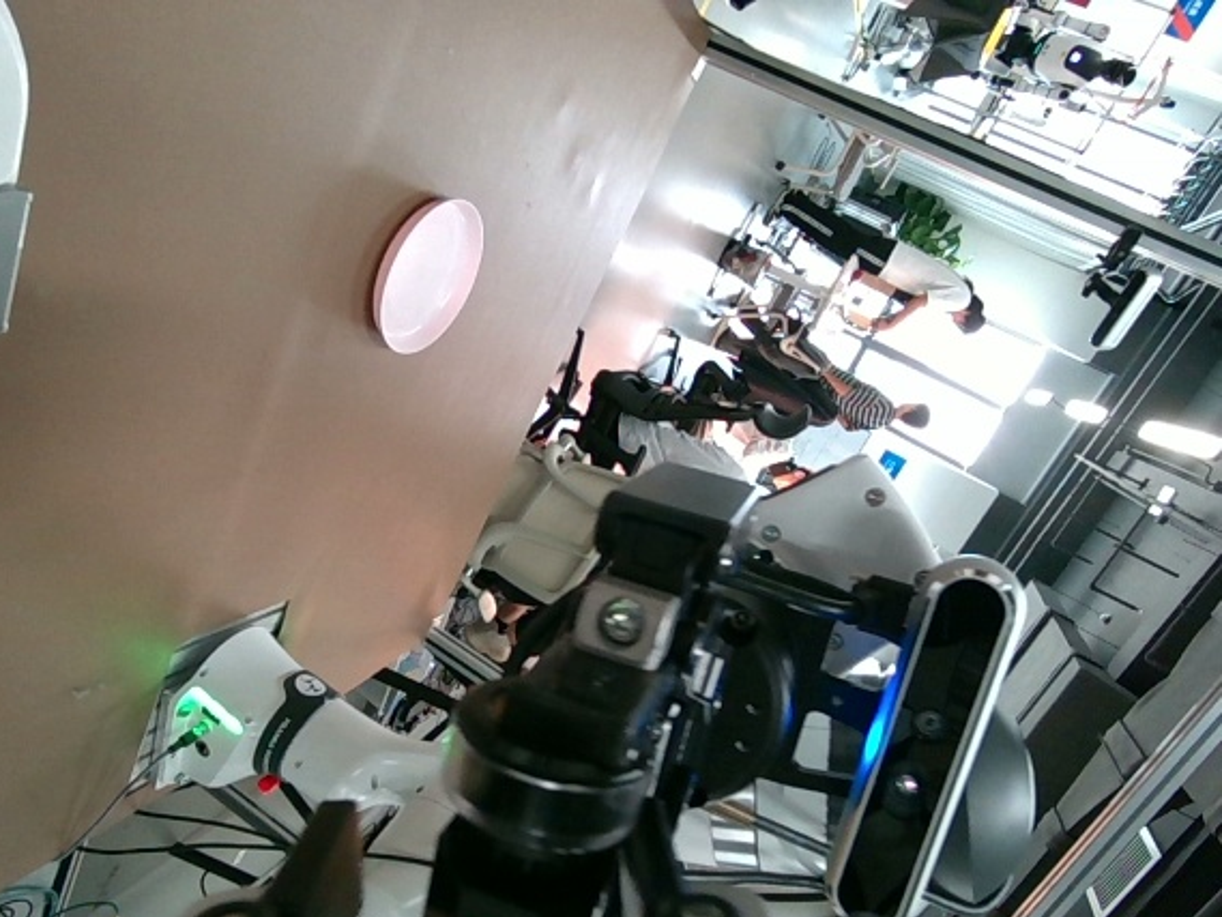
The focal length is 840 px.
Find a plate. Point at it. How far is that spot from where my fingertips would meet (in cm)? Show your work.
Where the fingertips would meet: at (489, 839), depth ≈ 16.4 cm
Plate: at (432, 258), depth ≈ 93.7 cm
Forward = object depth - fingertip depth = 93.7 - 16.4 = 77.3 cm
Right of the fingertips ≈ -11.2 cm
Down from the fingertips ≈ -36.2 cm
Straight-line distance = sqrt(forward^2 + right^2 + down^2) = sqrt(77.3^2 + (-11.2)^2 + (-36.2)^2) = 86.1 cm
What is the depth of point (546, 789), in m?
0.143
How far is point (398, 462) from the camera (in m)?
1.166
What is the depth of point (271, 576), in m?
1.022
